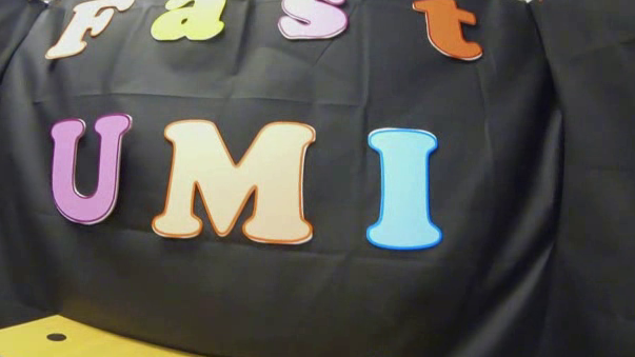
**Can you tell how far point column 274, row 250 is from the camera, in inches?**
28.5

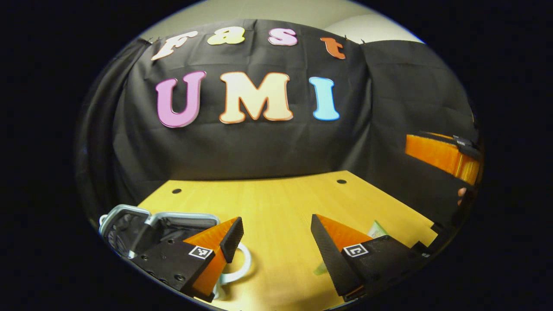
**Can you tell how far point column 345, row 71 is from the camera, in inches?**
23.5

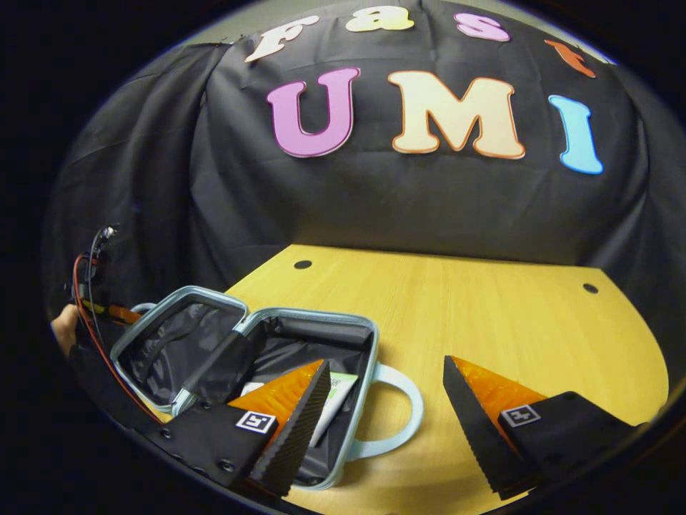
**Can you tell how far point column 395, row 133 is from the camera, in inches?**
20.5

